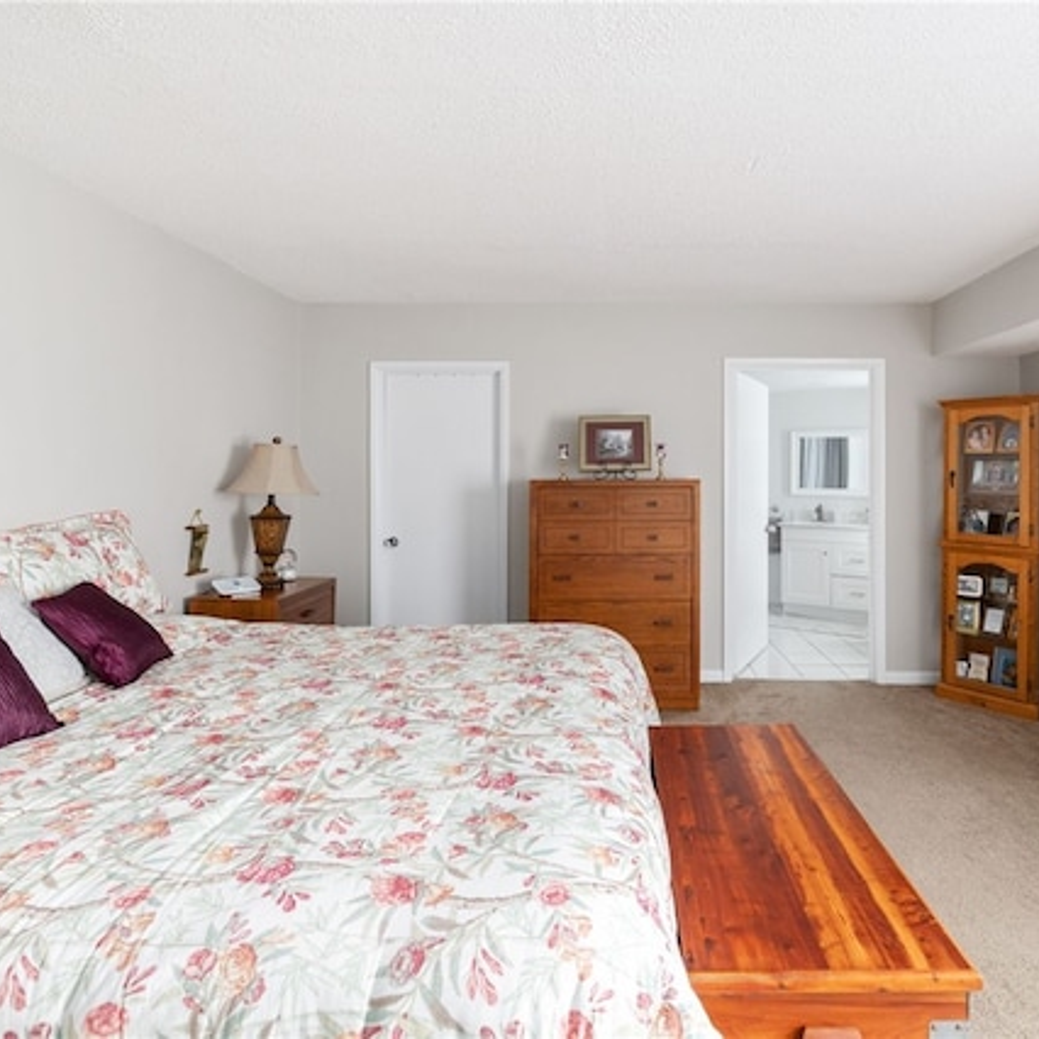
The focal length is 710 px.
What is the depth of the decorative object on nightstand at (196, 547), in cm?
346.5
